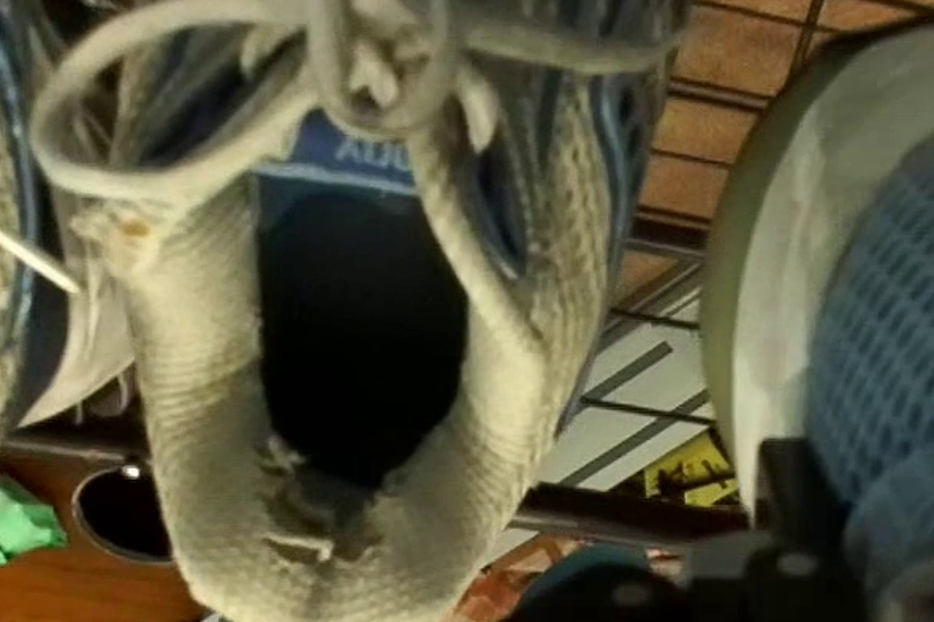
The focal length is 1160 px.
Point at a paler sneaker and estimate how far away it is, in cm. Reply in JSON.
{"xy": [304, 298], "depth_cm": 22.1}
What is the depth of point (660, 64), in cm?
20.1
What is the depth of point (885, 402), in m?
0.138
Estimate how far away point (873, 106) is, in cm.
16.3
